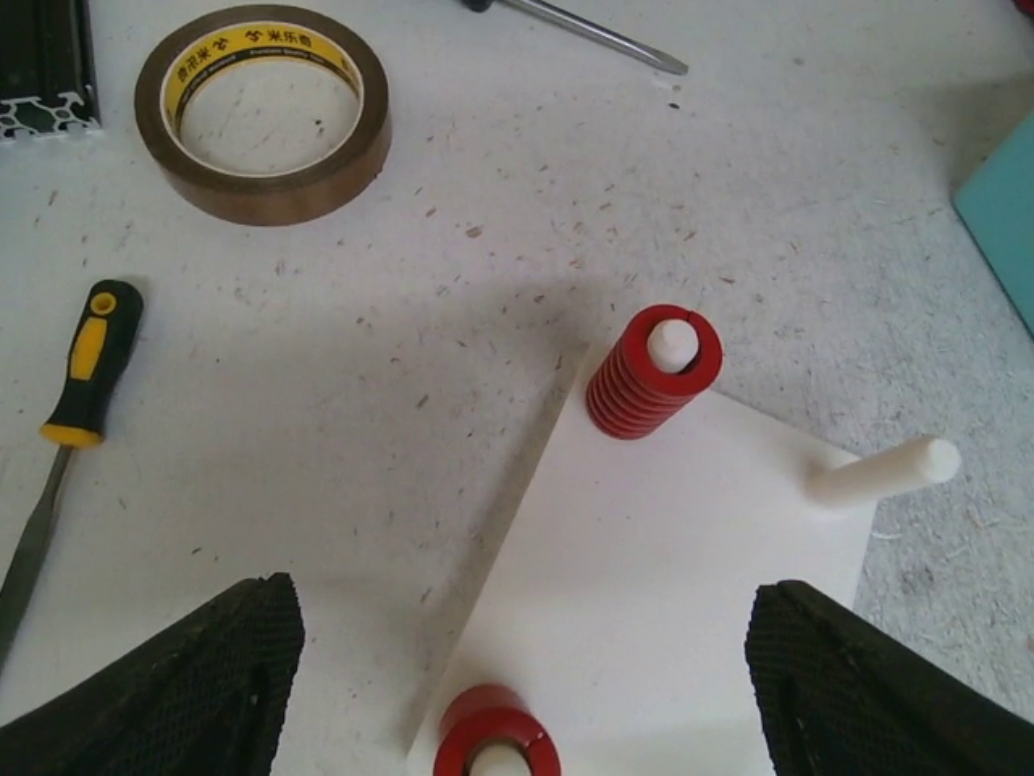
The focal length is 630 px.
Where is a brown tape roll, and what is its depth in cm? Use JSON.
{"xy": [228, 39], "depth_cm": 26.7}
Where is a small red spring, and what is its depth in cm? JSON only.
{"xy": [630, 396], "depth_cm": 19.2}
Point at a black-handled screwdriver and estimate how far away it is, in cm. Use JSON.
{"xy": [637, 49], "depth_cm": 30.5}
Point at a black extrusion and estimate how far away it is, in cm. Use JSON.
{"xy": [49, 92], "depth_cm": 24.5}
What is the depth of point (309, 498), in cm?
22.3
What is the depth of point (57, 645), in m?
0.20
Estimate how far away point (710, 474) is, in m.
0.24
